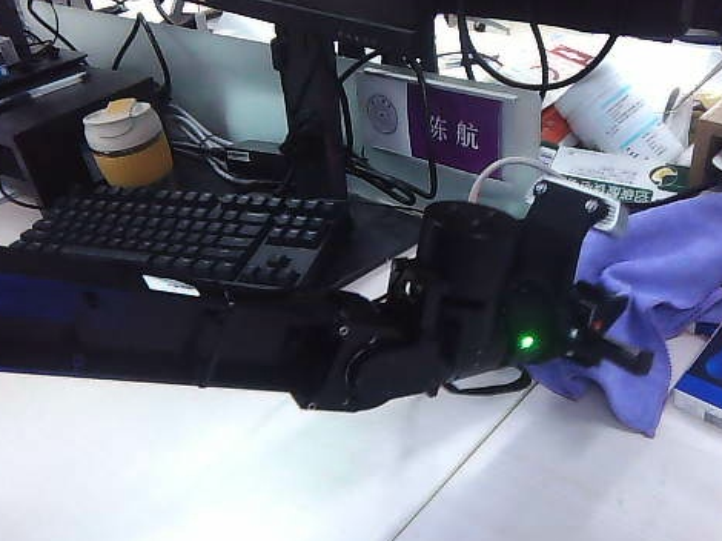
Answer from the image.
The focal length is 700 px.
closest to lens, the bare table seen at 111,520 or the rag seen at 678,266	the bare table
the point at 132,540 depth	469 mm
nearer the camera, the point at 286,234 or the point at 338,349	the point at 338,349
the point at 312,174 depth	747 mm
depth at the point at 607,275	580 mm
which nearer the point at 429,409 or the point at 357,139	the point at 429,409
